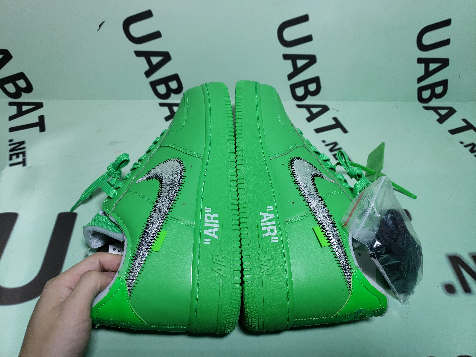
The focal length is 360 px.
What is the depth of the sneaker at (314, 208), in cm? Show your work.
Opposite edges: (267, 84), (278, 329)
Real size across the view ≈ 26.8 cm
Apparent size = √((278 - 267)² + (329 - 84)²) = 245 px
Depth = focal length · real size / apparent size = 360 · 26.8 / 245 = 39.4 cm
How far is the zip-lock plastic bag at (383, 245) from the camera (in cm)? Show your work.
Opposite edges: (359, 193), (422, 277)
Real size across the view ≈ 10.6 cm
Apparent size = √((422 - 359)² + (277 - 193)²) = 105 px
Depth = focal length · real size / apparent size = 360 · 10.6 / 105 = 36.3 cm
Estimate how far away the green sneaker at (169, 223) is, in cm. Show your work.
Opposite edges: (205, 83), (216, 334)
Real size across the view ≈ 27.1 cm
Apparent size = √((216 - 205)² + (334 - 83)²) = 251 px
Depth = focal length · real size / apparent size = 360 · 27.1 / 251 = 38.9 cm
